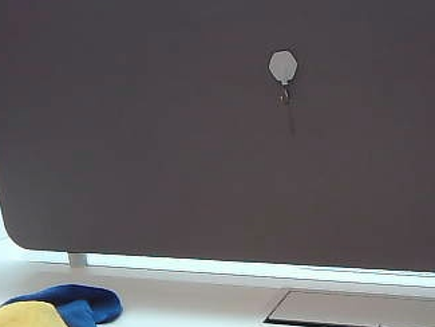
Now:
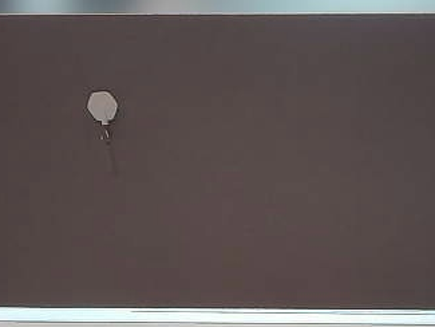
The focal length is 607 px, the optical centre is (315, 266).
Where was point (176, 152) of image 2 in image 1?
[352, 110]
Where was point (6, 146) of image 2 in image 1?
[195, 108]
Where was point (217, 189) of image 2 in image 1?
[391, 148]
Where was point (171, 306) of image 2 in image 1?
[340, 265]
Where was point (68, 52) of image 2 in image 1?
[254, 13]
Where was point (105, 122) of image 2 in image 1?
[284, 82]
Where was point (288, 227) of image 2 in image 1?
out of view
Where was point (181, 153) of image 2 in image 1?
[357, 111]
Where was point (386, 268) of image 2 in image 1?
out of view
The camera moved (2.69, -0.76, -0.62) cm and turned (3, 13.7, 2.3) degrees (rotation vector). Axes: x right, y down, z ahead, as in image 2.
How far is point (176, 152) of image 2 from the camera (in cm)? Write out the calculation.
Match in image 1: (352, 110)
Lens distortion: small
Corrected for the turn = (352, 110) rotated by (-3, -13.7, -2.3) degrees = (200, 143)
Parallax in x = 200 − 176 = 24 px
Pixels from centre = 200 − 315 = -115 px
Depth = (focal length × move right − pixels from centre × move ahead) ÷ parallax = (607 × 2.69 − (-115) × (-0.62)) ÷ 24 = (1632.83 − 71.3) ÷ 24 = 1561.53 ÷ 24 = 65.1 cm
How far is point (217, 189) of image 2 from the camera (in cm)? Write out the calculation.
Match in image 1: (391, 148)
Lens distortion: small
Corrected for the turn = (391, 148) rotated by (-3, -13.7, -2.3) degrees = (241, 181)
Parallax in x = 241 − 217 = 24 px
Pixels from centre = 241 − 315 = -74 px
Depth = (focal length × move right − pixels from centre × move ahead) ÷ parallax = (607 × 2.69 − (-74) × (-0.62)) ÷ 24 = (1632.83 − 45.88) ÷ 24 = 1586.95 ÷ 24 = 66.1 cm
